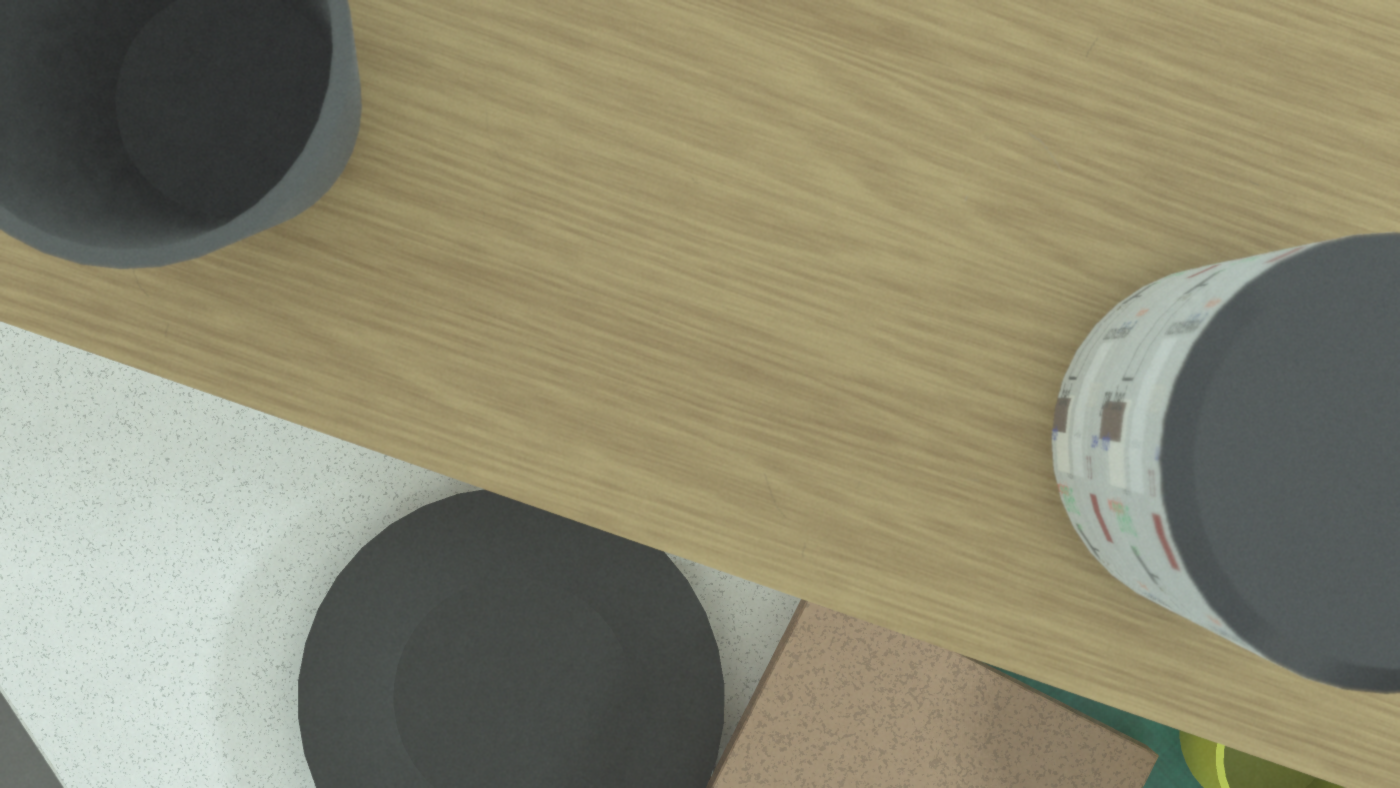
Question: Tell me the distance from the viewpoint to the can seen at [1251, 453].
Answer: 36.2 cm

Question: Tell me the distance from the viewpoint to the spot at pixel [931, 189].
Answer: 48.4 cm

Question: Tell me the distance from the viewpoint to the spot at pixel [867, 749].
Answer: 104.5 cm

Question: Tell me the distance from the viewpoint to the spot at pixel [626, 763].
Answer: 107.1 cm

Question: Tell me the distance from the viewpoint to the spot at pixel [165, 532].
Answer: 107.7 cm

